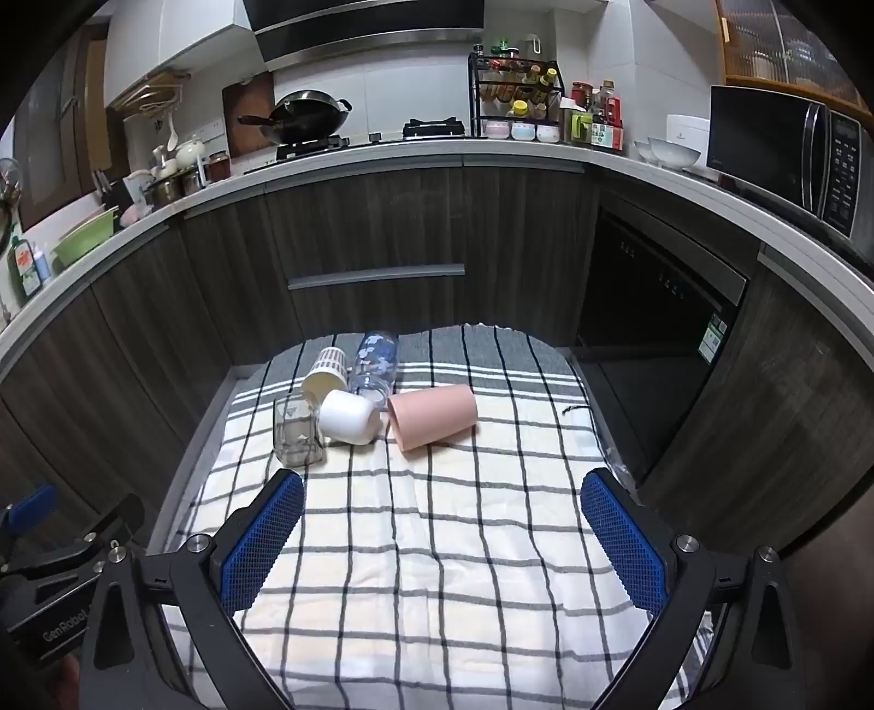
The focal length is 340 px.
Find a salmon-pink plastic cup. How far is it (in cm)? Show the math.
Position in the image: (423, 418)
Endpoints: (427, 389), (439, 439)
Size in the image = √((439 − 427)² + (439 − 389)²) = 51 px
Real size ≈ 6.6 cm
Depth = focal length × real size ÷ size in the image = 340 × 6.6 ÷ 51 = 44.0 cm
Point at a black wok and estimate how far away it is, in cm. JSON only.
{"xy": [307, 114], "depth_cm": 79.2}
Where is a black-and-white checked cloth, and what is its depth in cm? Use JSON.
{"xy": [447, 575], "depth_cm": 31.0}
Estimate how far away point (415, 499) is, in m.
0.388
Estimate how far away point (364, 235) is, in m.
0.943
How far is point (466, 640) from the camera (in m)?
0.253
